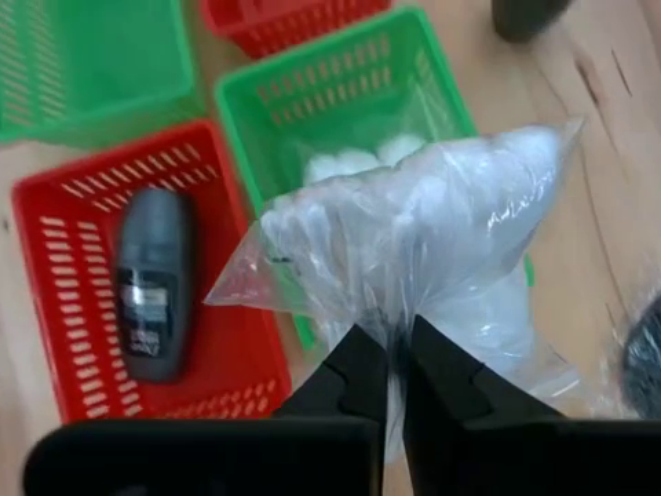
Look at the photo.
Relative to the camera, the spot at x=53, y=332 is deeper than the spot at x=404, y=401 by 137 millimeters.
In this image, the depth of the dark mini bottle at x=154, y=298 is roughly 241 millimeters.
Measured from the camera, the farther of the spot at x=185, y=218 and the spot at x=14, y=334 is the spot at x=14, y=334.
